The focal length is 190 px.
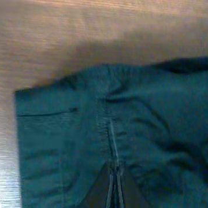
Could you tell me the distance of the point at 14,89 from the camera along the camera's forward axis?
22.5 centimetres

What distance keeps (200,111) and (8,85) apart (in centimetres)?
23.4

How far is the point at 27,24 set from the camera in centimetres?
22.2

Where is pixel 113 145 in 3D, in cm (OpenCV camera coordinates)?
(1.2, 4.9, 22.3)

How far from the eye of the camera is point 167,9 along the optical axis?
8.87 inches

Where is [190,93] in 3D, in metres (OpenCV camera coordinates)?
(0.107, -0.013, 0.223)

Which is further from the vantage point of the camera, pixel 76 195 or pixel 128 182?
pixel 76 195

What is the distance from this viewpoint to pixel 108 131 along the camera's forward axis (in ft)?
0.728

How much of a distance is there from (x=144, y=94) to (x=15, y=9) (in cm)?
17.8

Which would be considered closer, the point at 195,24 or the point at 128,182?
the point at 128,182

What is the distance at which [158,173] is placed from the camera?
0.751 feet

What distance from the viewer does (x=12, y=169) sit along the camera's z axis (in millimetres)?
228

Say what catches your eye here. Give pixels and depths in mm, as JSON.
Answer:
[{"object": "dark fabric", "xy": [174, 115], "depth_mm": 228}]

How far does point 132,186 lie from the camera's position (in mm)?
66

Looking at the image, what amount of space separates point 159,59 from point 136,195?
0.644 ft

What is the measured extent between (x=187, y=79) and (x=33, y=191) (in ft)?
0.737

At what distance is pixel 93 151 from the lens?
222 mm
